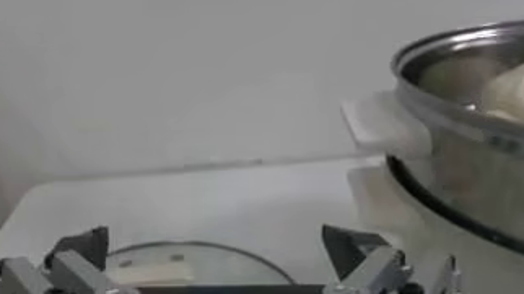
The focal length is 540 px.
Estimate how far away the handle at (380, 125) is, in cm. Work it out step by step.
Real size ≈ 4.7 cm
Opposite edges: (349, 125), (423, 125)
Size in the image = 423 − 349 = 74 px
Distance = focal length × real size ÷ size in the image = 540 × 4.7 ÷ 74 = 34.3 cm
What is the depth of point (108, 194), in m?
0.726
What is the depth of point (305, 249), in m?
0.559
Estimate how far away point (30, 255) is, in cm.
60.1
